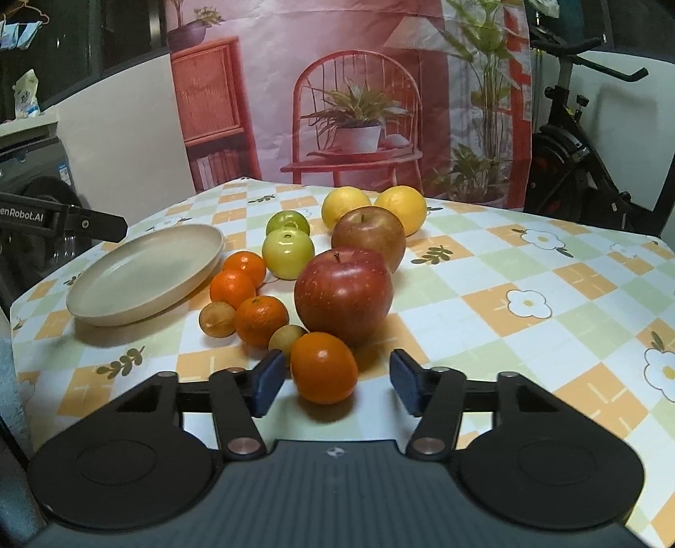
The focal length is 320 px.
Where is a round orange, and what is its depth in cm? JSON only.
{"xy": [324, 369], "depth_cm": 15.3}
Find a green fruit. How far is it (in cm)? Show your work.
Position in the image: (284, 219)
Edges: (268, 222), (308, 222)
Size in the image = 308 - 268 = 40 px
Physical size: about 4.2 cm
Distance = focal length * physical size / size in the image = 320 * 4.2 / 40 = 33.6 cm
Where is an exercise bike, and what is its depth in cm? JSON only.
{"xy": [570, 185], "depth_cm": 94.6}
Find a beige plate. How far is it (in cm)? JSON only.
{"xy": [144, 276], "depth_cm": 31.9}
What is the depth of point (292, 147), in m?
0.891
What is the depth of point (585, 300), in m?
0.211
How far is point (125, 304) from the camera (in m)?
0.272
